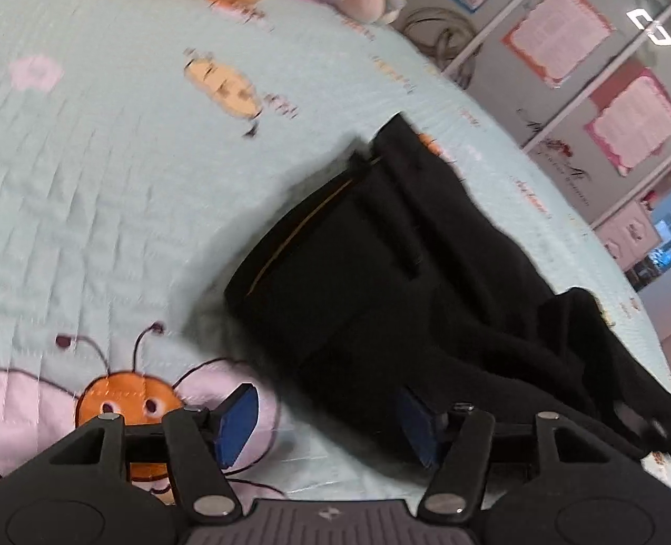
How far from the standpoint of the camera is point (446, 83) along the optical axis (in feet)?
3.908

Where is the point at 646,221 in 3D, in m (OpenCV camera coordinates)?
(1.995, -0.362, 1.917)

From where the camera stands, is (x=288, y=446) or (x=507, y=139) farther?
(x=507, y=139)

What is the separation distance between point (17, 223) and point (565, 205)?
1.556 metres

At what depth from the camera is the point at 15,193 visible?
0.483 feet

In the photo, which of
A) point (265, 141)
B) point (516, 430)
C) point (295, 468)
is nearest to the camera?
point (516, 430)

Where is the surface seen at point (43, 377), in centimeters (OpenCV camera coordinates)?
(-11.2, 3.8, 11.6)

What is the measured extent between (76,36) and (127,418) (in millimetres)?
324

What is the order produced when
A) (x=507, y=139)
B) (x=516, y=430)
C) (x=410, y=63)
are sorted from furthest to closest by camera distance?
(x=507, y=139) > (x=410, y=63) > (x=516, y=430)

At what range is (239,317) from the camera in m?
0.178

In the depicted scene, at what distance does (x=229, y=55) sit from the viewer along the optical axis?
0.372 m

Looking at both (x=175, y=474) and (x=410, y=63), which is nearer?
(x=175, y=474)

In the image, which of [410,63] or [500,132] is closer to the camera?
[410,63]

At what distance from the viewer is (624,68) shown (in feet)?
5.149

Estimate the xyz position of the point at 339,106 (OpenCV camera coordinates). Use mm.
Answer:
(5, -205, 453)

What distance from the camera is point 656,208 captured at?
6.169 feet

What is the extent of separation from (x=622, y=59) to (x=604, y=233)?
3.675 ft

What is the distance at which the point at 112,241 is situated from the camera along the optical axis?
17.2 centimetres

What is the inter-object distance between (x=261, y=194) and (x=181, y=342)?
13.3 cm

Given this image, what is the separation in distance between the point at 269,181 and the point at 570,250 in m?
0.830

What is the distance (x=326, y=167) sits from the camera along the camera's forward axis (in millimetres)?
340

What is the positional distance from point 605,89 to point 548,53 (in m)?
0.398

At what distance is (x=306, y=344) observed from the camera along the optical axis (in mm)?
163
